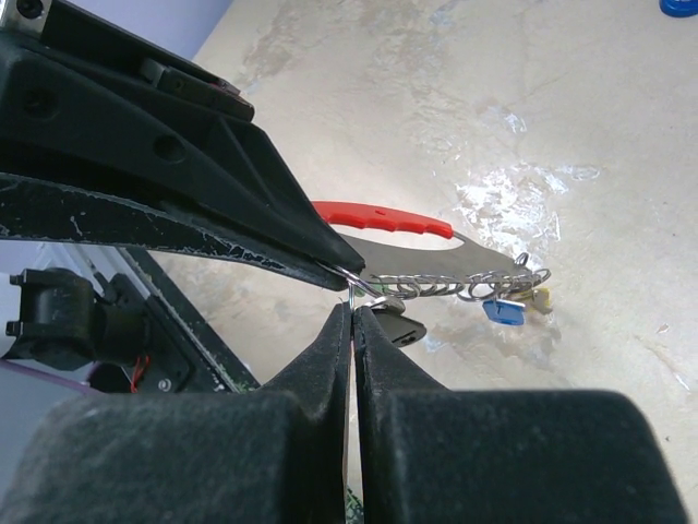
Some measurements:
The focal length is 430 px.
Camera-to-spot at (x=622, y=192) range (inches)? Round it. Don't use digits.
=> Thirteen inches.
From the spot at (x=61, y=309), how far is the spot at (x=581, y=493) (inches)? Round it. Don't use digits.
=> Eighteen inches.
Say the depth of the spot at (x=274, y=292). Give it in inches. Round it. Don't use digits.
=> Eighteen inches.
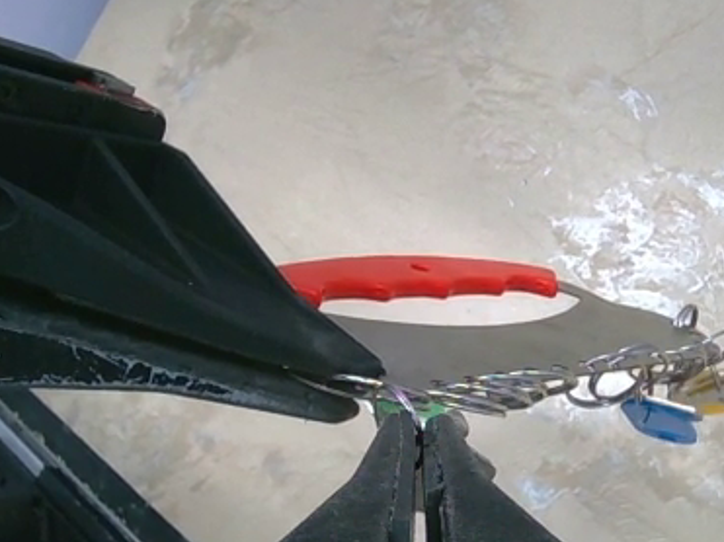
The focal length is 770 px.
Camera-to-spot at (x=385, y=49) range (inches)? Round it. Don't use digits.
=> Twenty inches.
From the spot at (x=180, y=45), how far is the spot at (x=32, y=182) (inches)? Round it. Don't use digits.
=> Twenty inches.
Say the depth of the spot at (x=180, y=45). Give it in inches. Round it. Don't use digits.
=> Twenty-five inches.
